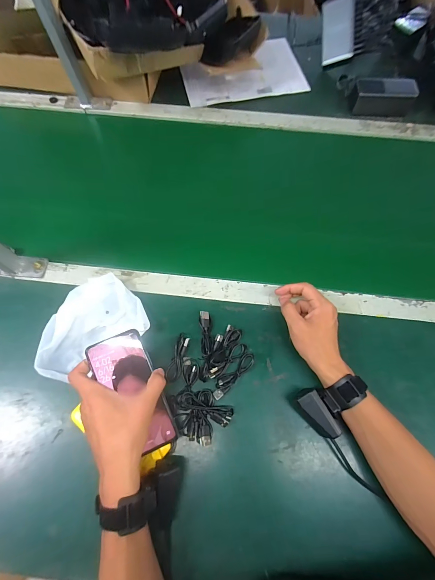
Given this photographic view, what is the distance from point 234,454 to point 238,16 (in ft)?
2.767

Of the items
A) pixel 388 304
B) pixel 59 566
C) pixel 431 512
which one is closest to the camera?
pixel 431 512

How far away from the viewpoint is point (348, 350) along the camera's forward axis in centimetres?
45.4

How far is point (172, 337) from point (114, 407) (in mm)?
150

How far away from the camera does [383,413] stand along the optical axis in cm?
35.8

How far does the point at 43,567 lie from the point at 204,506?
0.670 ft

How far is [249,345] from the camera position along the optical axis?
0.443m

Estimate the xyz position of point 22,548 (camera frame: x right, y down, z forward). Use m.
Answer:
(-0.242, 0.321, 0.339)

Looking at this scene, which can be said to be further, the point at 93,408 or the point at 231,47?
the point at 231,47

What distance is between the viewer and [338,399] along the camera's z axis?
37.1 cm

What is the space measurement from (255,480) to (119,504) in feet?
0.591

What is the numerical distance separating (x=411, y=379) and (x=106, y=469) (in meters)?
0.437

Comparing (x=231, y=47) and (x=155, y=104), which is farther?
(x=155, y=104)

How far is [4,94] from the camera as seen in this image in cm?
66.6

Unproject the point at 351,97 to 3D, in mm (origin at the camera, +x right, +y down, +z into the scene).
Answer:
(309, -440, 669)

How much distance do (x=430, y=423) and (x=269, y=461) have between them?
9.46 inches

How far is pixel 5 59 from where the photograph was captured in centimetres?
68.0

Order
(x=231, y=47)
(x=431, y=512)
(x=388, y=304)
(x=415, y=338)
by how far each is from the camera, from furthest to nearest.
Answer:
(x=231, y=47) → (x=388, y=304) → (x=415, y=338) → (x=431, y=512)

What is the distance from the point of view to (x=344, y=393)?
0.364 meters

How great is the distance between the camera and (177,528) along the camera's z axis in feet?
1.153

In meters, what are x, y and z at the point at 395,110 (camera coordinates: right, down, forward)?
(0.403, -0.403, 0.655)

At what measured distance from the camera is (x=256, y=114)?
66.6 centimetres

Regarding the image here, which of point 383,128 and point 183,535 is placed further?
point 383,128
